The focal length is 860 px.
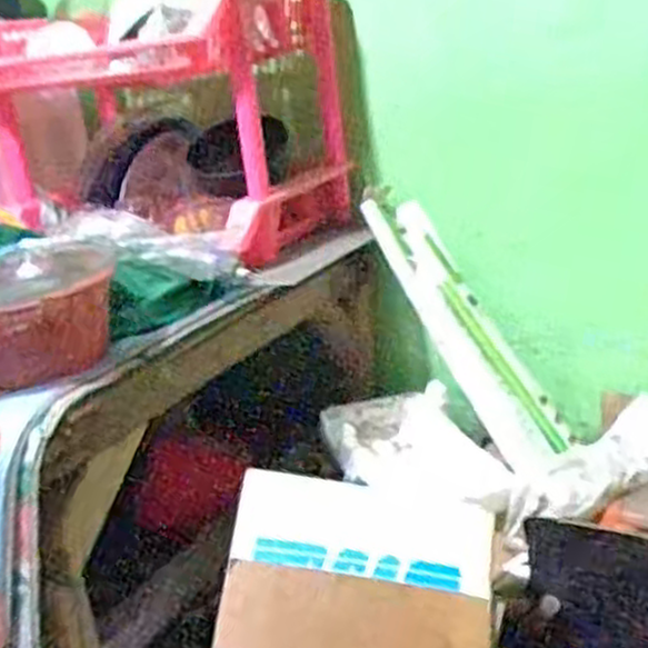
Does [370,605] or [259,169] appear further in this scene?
[259,169]

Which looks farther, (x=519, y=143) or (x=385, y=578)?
(x=519, y=143)

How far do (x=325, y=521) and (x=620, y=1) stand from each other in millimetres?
818

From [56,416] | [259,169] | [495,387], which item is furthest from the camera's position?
[495,387]

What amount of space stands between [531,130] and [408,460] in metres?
0.521

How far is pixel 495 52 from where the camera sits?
1.259 meters

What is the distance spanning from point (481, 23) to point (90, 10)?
0.559 m

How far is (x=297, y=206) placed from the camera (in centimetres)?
117.9

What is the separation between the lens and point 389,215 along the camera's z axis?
123.8 cm

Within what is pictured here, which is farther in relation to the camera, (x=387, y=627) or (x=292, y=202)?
(x=292, y=202)

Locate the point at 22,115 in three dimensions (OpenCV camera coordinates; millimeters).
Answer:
(-441, -306, 1259)

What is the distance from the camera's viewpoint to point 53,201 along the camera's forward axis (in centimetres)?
120.9

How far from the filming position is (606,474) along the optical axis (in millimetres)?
1127

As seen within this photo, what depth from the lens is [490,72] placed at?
1.268m

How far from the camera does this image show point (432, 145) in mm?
1307

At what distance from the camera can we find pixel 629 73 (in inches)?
47.36

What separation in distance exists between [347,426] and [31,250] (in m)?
0.554

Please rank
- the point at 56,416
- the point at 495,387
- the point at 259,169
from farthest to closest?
the point at 495,387 > the point at 259,169 > the point at 56,416

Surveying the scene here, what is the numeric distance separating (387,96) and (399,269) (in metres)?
0.275

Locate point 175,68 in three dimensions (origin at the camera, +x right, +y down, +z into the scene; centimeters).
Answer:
(-18.0, -30.9, 103.7)

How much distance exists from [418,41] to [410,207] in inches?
9.76

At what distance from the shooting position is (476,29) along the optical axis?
1254mm

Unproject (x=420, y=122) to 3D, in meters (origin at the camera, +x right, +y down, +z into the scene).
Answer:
(0.146, -0.304, 1.299)
